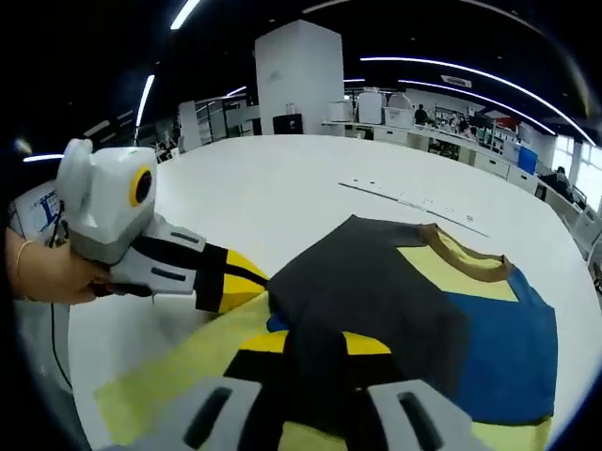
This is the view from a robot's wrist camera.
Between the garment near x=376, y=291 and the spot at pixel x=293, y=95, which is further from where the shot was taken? the spot at pixel x=293, y=95
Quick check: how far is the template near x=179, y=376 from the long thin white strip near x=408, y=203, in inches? 14.9 in
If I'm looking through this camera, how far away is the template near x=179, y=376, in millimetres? 102 mm
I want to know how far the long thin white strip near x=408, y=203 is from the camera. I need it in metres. 0.305 m
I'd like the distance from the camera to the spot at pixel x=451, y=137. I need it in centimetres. 171.8 cm
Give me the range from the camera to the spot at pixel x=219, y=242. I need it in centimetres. 24.2 cm
